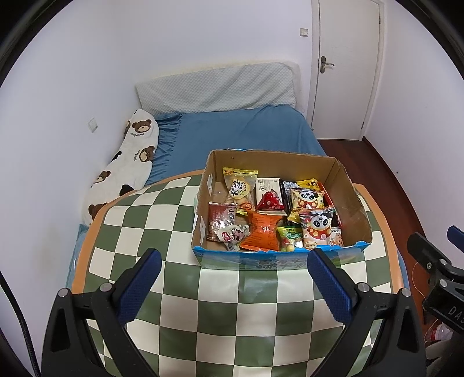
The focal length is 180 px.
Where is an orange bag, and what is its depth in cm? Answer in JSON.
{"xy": [263, 237], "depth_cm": 34.7}
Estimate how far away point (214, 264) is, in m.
0.309
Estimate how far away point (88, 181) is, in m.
0.843
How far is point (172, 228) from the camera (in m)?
0.395
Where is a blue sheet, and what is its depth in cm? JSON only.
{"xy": [187, 139], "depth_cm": 126.3}
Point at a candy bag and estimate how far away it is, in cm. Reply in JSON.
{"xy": [290, 235], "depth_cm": 34.9}
